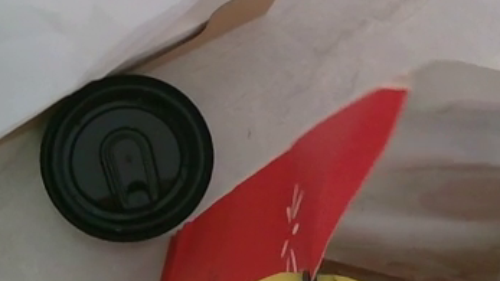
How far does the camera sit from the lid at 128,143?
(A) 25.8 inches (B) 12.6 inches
B
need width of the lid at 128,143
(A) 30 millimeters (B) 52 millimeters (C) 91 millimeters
C
